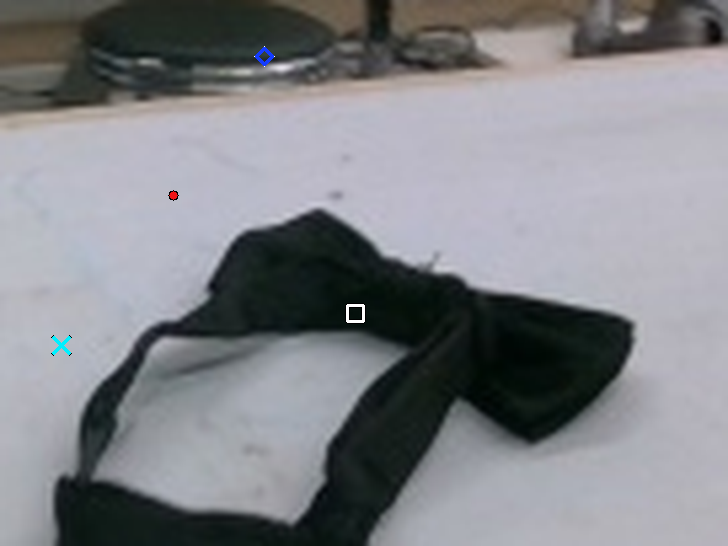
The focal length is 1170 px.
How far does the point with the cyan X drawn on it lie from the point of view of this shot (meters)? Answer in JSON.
{"estimate_m": 0.273}
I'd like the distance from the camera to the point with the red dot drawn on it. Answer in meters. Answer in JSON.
{"estimate_m": 0.359}
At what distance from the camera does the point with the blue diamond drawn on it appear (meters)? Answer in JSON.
{"estimate_m": 1.309}
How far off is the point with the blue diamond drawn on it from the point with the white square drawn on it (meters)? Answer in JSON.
{"estimate_m": 1.057}
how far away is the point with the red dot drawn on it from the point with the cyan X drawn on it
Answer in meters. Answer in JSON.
{"estimate_m": 0.097}
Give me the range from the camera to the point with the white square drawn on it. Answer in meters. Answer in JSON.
{"estimate_m": 0.290}
